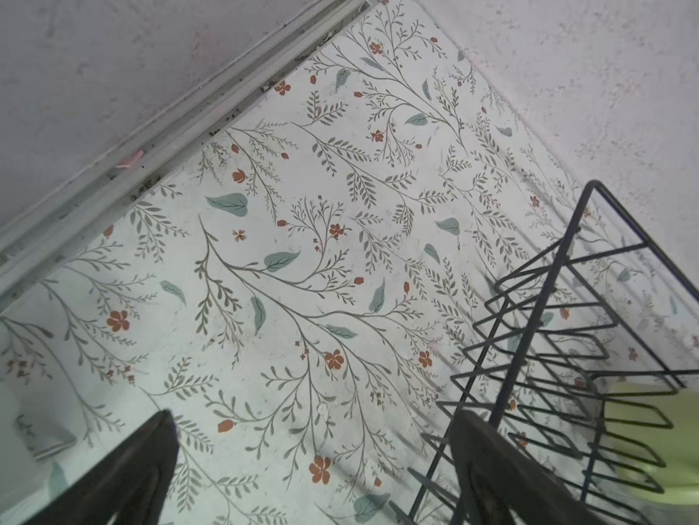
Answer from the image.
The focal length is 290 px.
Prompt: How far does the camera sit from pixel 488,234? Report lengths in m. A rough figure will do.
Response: 0.33 meters.

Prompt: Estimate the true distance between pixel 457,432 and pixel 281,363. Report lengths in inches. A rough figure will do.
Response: 6 inches.

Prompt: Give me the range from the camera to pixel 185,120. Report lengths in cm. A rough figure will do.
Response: 26 centimeters.

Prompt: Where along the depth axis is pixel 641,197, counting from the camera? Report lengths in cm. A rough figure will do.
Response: 43 centimeters.

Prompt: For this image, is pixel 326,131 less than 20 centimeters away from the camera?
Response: No.

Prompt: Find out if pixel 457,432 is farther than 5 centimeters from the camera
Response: Yes.

